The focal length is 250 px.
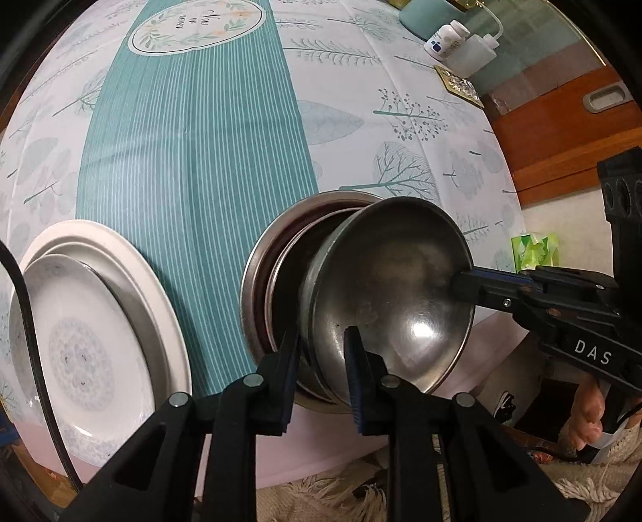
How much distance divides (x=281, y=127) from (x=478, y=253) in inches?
10.61

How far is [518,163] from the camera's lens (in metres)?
0.311

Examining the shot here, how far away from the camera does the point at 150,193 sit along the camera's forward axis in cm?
16.0

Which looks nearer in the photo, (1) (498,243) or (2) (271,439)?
(2) (271,439)

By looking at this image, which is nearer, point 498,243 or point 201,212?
point 201,212

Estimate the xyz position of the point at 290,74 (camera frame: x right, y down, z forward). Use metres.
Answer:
(-0.032, -0.215, 0.204)

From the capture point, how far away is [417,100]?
0.258 meters

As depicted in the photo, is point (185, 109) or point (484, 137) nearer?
point (185, 109)

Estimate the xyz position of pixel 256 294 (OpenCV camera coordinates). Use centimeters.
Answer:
(-3.5, 1.2, 13.1)

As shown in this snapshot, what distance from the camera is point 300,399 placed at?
0.439 feet

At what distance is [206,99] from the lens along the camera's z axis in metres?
0.176

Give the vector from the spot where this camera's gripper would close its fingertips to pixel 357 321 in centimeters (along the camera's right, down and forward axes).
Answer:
(2.1, -0.7, 0.7)

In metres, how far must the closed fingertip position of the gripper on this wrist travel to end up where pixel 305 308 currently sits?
0.031

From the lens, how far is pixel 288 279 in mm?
133

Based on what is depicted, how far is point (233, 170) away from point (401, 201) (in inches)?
5.48

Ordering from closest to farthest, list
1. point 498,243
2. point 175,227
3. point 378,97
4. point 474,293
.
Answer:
point 474,293 < point 175,227 < point 378,97 < point 498,243

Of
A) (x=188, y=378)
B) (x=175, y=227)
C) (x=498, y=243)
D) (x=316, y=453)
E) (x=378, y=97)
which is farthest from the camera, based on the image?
(x=498, y=243)

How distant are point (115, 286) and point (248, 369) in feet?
0.408

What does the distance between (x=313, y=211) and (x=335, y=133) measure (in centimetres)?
12.1

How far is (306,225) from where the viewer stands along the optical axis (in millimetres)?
143

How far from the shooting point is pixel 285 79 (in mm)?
202

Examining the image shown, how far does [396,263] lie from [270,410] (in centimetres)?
10.5

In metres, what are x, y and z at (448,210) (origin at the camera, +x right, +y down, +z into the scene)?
(0.149, -0.071, 0.252)

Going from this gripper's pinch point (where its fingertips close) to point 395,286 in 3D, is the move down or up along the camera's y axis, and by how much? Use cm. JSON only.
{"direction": "up", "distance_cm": 2.6}

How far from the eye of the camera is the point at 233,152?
0.601 feet

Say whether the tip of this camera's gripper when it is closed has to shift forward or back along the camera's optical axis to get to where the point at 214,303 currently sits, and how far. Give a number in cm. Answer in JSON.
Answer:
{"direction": "forward", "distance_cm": 4.2}

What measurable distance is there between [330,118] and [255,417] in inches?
9.89
